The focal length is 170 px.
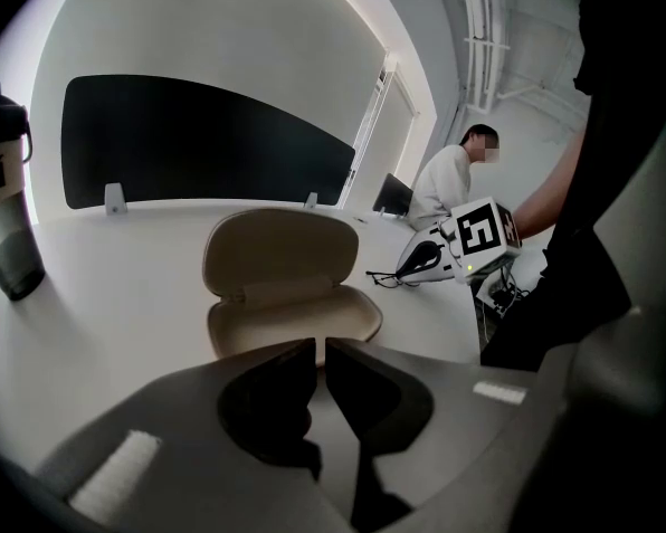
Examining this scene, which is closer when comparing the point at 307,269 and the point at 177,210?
the point at 307,269

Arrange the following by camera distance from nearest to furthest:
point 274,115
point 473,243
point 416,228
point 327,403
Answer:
1. point 327,403
2. point 473,243
3. point 274,115
4. point 416,228

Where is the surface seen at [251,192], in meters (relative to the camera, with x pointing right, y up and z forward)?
(-0.215, 0.196, 0.396)

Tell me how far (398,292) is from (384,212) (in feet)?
3.003

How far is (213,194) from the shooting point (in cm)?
32.4

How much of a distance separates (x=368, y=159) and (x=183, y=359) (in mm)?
1356

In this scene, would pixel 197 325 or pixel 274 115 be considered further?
pixel 274 115

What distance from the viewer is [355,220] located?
27.14 inches

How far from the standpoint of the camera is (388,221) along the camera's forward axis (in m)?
0.967

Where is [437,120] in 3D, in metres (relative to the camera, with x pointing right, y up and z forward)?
(1.118, 1.513, 1.252)

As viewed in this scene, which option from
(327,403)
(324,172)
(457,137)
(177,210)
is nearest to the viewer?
(327,403)

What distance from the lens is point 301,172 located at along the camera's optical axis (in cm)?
47.0

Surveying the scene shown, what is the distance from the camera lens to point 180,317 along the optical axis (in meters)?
0.128

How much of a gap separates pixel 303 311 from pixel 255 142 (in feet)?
1.306

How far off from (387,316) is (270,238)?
210 mm

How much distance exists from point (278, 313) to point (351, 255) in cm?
10.2

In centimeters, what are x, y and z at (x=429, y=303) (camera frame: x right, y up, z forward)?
(21.2, -8.2, 34.2)

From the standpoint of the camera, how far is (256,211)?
125mm

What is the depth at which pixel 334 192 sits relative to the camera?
2.118 ft

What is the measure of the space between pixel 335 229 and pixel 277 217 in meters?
0.059

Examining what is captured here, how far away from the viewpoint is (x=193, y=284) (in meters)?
0.166

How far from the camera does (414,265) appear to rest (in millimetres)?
293

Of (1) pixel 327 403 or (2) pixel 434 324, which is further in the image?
(2) pixel 434 324
